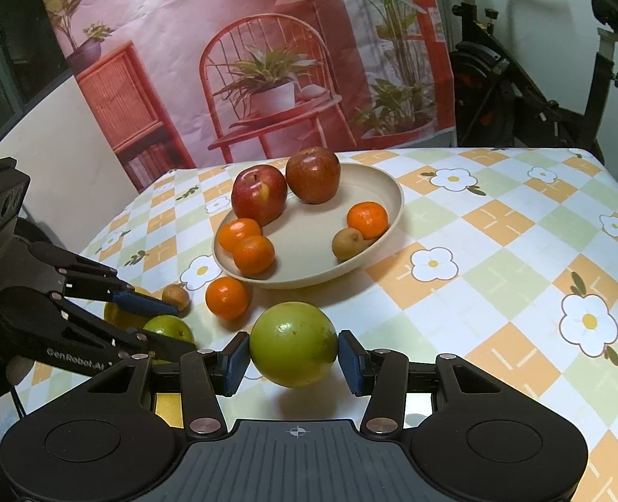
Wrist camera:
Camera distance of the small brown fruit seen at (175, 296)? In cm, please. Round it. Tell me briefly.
The small brown fruit seen at (175, 296) sits 26 cm from the camera.
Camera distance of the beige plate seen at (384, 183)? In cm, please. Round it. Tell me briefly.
The beige plate seen at (384, 183) sits 30 cm from the camera.
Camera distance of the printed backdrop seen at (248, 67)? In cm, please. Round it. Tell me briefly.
The printed backdrop seen at (248, 67) sits 77 cm from the camera.
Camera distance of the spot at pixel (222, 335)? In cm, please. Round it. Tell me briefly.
The spot at pixel (222, 335) sits 24 cm from the camera.
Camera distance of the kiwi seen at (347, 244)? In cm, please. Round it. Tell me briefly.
The kiwi seen at (347, 244) sits 24 cm from the camera.
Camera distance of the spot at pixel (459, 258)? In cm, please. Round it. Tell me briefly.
The spot at pixel (459, 258) sits 23 cm from the camera.
